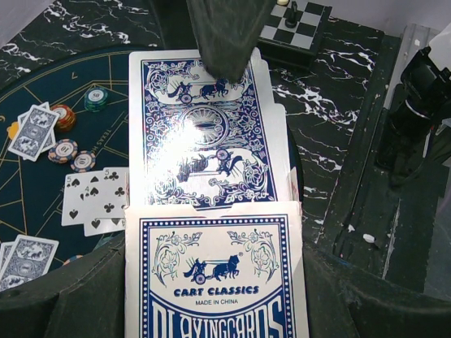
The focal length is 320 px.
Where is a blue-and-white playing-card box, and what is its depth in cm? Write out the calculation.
Position in the image: (217, 320)
Opposite edges: (126, 295), (303, 295)
Size in pixels = 303 - 126 = 177 px
Actual size ~ 6.2 cm
Distance = focal length * actual size / size in pixels = 320 * 6.2 / 177 = 11.2 cm
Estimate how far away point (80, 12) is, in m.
0.690
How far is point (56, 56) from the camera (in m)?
0.626
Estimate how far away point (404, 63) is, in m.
0.631
